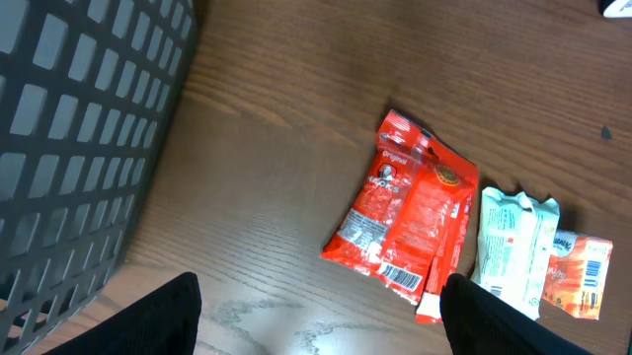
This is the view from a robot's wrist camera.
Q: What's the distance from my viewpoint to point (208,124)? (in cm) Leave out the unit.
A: 34.7
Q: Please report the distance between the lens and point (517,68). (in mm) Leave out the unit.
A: 340
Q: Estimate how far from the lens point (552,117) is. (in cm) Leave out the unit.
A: 33.9
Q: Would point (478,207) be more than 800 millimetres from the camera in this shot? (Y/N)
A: N
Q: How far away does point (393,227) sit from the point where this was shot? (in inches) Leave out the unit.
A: 12.2
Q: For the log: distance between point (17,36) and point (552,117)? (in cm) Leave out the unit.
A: 43.2
